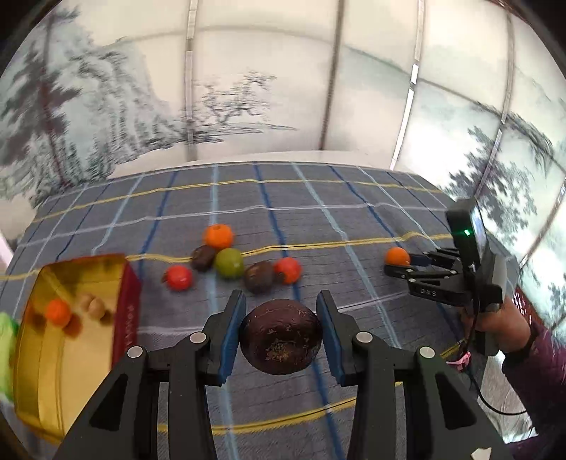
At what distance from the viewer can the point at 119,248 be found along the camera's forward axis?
28.1 centimetres

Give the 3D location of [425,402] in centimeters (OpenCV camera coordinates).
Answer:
(4.4, 4.9, 4.1)

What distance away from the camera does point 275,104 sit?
2.102ft

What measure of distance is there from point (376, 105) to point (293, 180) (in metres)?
0.65

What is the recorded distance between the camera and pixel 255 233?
338 millimetres

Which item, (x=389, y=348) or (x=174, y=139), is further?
(x=174, y=139)

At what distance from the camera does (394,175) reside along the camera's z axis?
24.24 inches

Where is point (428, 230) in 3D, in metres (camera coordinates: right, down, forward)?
(0.322, -0.023, 0.399)

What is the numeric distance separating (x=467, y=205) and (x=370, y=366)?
0.689ft

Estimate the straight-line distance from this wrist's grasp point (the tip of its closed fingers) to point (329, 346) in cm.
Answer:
5.2

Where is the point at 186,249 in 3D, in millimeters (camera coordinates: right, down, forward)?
(-140, 12, 299)

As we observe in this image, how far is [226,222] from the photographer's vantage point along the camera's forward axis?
353 millimetres

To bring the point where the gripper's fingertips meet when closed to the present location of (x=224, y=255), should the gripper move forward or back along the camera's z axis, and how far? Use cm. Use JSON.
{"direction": "forward", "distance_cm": 12.2}

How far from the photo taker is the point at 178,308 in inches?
8.88

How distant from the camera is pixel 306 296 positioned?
10.15 inches

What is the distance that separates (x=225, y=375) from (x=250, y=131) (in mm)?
748

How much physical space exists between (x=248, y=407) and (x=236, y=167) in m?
0.51

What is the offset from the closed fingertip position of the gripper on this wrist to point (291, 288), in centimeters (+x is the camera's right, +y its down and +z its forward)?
(1.2, 2.4, 13.5)

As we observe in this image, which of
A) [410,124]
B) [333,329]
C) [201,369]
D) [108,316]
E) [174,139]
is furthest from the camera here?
[410,124]

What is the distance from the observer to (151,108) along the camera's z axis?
48.5cm

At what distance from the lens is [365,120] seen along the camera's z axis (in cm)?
78.7

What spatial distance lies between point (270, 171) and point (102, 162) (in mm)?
562

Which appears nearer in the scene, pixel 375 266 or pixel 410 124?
pixel 375 266

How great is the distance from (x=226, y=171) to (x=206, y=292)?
1.134 feet

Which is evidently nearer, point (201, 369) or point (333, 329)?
point (201, 369)

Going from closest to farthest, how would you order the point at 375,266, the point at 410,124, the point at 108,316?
the point at 108,316, the point at 375,266, the point at 410,124

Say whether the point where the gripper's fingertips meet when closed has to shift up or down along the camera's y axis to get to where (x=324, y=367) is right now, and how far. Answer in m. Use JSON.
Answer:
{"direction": "down", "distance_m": 0.093}
